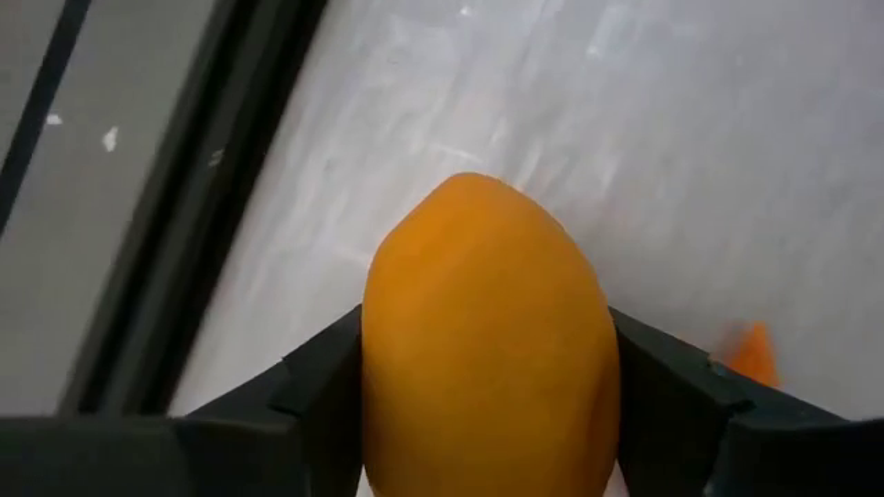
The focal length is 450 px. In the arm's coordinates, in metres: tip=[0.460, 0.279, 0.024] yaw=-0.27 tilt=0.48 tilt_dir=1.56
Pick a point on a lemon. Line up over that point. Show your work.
Lemon: pixel (486, 347)
Where the gripper would land: (487, 330)
Offset right in the image: about 0.002 m
Offset up in the image: about 0.000 m
Image right, in the arm's axes = (cos(yaw), sin(yaw)) = (cos(-0.27), sin(-0.27)) = (0.964, -0.267)
Image up, in the arm's axes = (-sin(yaw), cos(yaw)) = (0.267, 0.964)
Move = offset right * image right + offset up * image up = 0.002 * (0.964, -0.267) + 0.000 * (0.267, 0.964) = (0.002, -0.001) m
New position = tip + move = (0.460, 0.279) + (0.002, -0.001) = (0.462, 0.278) m
Length of the move = sqrt(0.002^2 + (-0.001)^2) = 0.002 m
Already lined up (within 0.02 m)? 0.002 < 0.02, so yes
